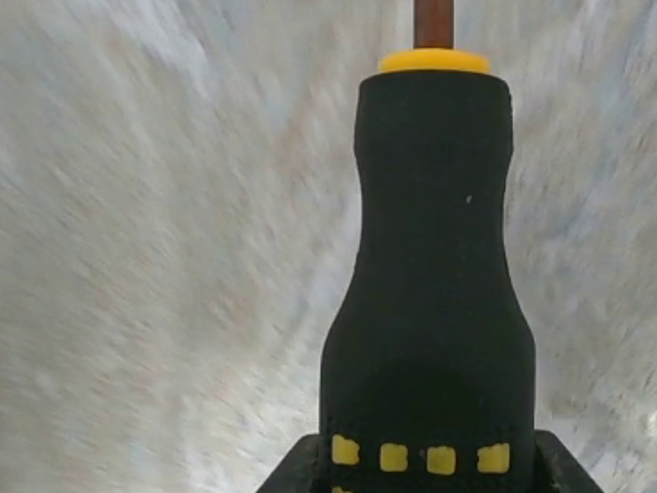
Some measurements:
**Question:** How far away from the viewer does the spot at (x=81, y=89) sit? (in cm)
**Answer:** 14.6 centimeters

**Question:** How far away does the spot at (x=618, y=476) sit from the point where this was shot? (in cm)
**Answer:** 12.8 centimeters

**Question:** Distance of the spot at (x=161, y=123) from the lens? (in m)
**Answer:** 0.143 meters

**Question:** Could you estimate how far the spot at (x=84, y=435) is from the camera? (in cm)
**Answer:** 15.2 centimeters

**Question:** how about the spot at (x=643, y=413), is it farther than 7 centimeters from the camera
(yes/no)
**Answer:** yes

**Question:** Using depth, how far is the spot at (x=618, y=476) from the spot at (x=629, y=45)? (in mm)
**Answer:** 81 millimeters

